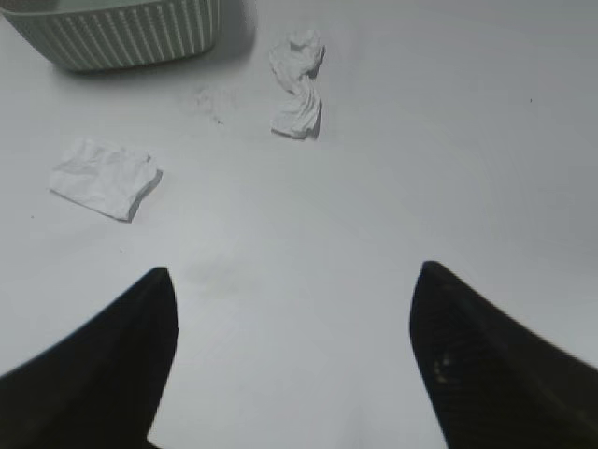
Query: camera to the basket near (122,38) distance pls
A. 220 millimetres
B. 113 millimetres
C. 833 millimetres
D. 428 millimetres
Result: D
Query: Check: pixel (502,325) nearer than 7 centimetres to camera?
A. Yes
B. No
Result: B
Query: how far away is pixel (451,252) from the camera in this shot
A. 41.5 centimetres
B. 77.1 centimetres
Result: A
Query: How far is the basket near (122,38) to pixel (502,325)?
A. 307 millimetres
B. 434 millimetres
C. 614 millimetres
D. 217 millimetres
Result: B
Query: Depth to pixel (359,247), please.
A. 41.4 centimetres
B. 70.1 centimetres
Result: A
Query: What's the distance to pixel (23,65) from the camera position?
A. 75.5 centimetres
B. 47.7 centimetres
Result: B
